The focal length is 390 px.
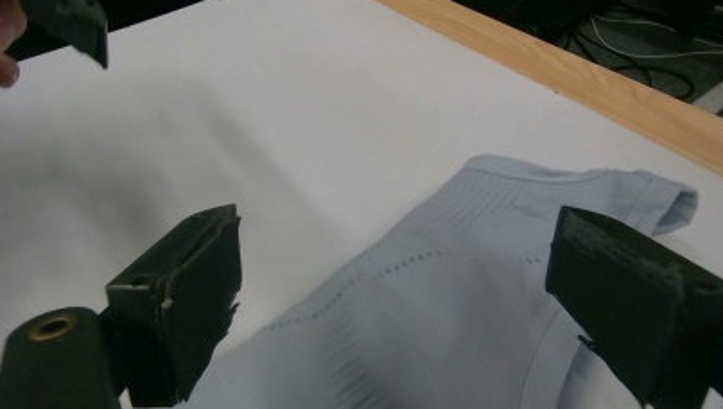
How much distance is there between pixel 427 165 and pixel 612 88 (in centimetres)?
21.8

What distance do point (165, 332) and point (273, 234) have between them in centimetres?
19.4

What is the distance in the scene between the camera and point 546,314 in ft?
0.62

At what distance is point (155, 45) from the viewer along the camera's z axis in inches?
16.41

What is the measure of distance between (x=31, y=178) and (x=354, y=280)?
276 mm

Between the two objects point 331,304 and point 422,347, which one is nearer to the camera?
point 422,347

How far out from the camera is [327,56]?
38.8 centimetres

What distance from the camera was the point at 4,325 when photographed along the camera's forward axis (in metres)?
0.22

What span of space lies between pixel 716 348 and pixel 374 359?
0.451ft

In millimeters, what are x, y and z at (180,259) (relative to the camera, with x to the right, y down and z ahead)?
(-32, 10, 68)

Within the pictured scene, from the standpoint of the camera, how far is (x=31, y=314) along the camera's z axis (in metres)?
0.22

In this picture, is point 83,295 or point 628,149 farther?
point 628,149

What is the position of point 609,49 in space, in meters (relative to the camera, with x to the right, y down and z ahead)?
(0.929, -0.582, 1.473)

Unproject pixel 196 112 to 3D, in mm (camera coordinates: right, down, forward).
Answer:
(-146, -82, 340)

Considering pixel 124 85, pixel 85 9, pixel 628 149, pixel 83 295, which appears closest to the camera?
pixel 85 9

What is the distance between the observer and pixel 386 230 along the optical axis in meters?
0.25

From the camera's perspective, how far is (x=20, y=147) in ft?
1.05

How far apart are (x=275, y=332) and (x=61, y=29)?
0.16 metres

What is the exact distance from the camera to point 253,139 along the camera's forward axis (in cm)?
31.4

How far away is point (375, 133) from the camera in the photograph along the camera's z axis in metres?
0.31

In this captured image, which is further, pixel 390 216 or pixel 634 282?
pixel 390 216

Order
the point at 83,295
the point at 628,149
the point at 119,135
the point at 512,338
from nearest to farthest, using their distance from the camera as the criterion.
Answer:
the point at 512,338
the point at 83,295
the point at 628,149
the point at 119,135

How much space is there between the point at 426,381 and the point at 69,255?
0.24 metres
